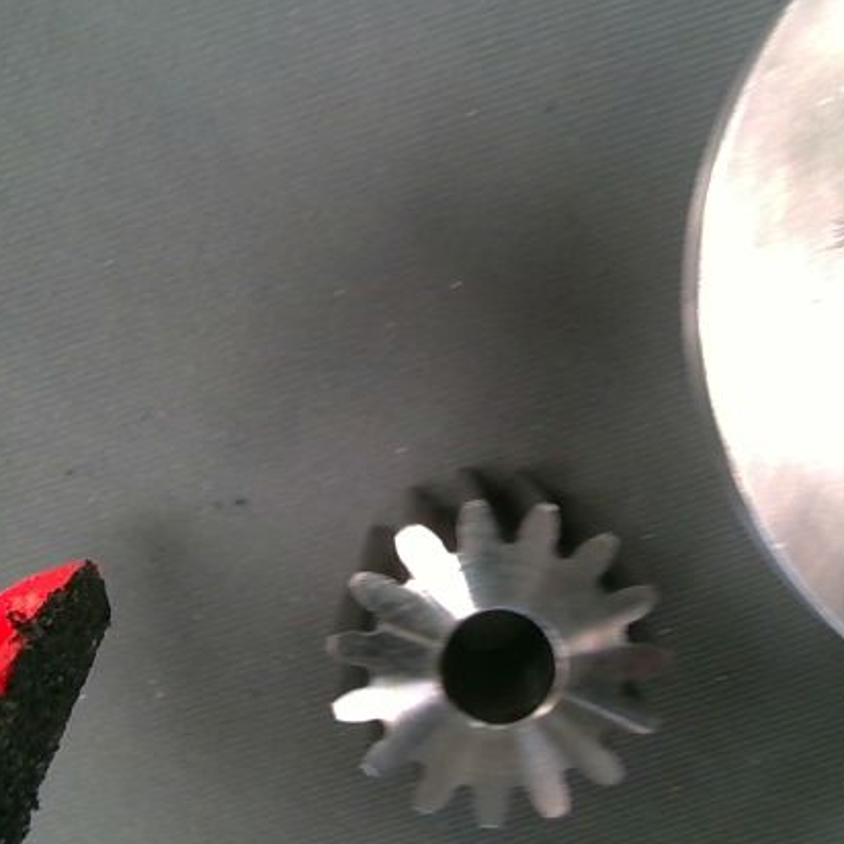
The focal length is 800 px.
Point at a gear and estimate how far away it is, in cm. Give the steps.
Position in the image: (500, 658)
Endpoints: (472, 503), (517, 784)
Size in the image = sqrt((517 - 472)^2 + (784 - 503)^2) = 285 px
Real size ≈ 3.6 cm
Depth = focal length * real size / size in the image = 800 * 3.6 / 285 = 10.1 cm
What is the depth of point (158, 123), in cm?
11.1
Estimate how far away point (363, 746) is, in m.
0.12
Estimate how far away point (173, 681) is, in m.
0.12
